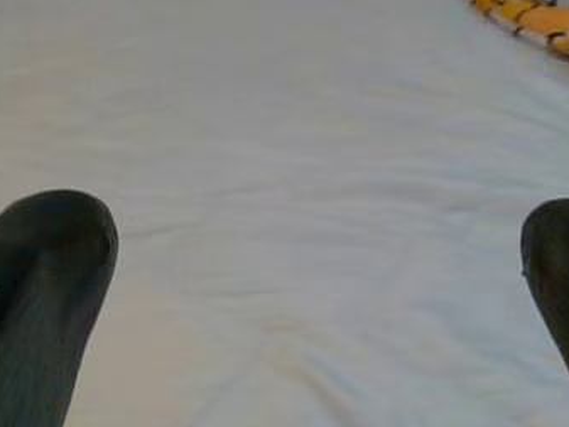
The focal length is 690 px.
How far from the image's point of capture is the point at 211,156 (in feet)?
1.76

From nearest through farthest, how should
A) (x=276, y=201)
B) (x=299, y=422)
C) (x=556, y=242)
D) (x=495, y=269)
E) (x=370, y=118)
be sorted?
(x=556, y=242) → (x=299, y=422) → (x=495, y=269) → (x=276, y=201) → (x=370, y=118)

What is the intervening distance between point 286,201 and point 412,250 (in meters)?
0.10

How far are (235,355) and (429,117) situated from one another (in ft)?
0.96

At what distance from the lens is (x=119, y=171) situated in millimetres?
529

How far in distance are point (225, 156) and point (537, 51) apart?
33.1cm

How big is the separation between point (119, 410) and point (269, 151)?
0.26m

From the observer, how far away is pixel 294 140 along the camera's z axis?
550 millimetres

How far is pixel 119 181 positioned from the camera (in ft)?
1.70

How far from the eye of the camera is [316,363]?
356mm

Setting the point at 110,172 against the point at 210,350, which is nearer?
the point at 210,350

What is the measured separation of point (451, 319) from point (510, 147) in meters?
0.19

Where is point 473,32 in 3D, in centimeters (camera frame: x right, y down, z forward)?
(19.8, -18.9, 71.0)

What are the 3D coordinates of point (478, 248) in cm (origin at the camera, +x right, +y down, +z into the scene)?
(11.8, 2.1, 42.1)

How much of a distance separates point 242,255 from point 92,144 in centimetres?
21.1

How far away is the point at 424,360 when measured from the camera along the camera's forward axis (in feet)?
1.16

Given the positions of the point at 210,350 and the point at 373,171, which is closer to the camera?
the point at 210,350

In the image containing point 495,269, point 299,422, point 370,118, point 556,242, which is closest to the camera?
point 556,242

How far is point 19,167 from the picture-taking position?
1.777 feet

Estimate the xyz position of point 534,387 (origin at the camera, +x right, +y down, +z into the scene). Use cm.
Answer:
(11.9, 8.3, 33.7)

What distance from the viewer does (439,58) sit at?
66.5 centimetres

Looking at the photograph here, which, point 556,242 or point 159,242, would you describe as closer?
point 556,242

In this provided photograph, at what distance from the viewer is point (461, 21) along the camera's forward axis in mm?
740
